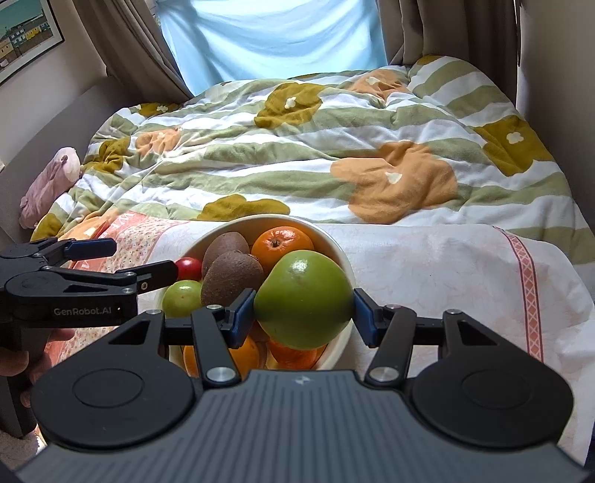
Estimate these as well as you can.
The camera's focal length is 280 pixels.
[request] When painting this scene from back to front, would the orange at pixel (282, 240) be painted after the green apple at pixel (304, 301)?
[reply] no
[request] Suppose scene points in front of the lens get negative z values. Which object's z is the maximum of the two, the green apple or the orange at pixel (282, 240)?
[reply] the green apple
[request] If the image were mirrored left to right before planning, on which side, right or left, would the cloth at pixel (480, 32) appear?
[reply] left
